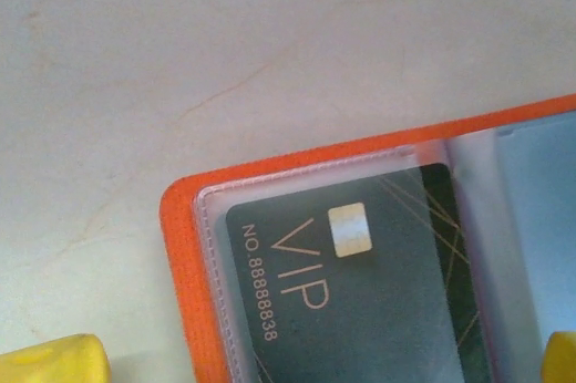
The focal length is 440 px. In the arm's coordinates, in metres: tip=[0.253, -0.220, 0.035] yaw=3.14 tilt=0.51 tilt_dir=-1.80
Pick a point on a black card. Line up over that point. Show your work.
Black card: pixel (353, 275)
Spot straight below the gripper: (321, 350)
Offset right in the image: about 0.008 m
Offset up in the image: about 0.017 m
Image right, in the arm's axes = (cos(yaw), sin(yaw)) = (cos(3.14), sin(3.14)) = (-1.000, 0.002)
Image up, in the arm's axes = (-sin(yaw), cos(yaw)) = (-0.002, -1.000)
Move = offset right * image right + offset up * image up = 0.008 * (-1.000, 0.002) + 0.017 * (-0.002, -1.000) = (-0.008, -0.017) m
Target = tip + move = (0.253, -0.220) + (-0.008, -0.017) = (0.245, -0.237) m
Distance to move = sqrt((-0.008)^2 + (-0.017)^2) = 0.019 m
Lined up before the move (within 0.02 m)? 0.019 < 0.02, so yes
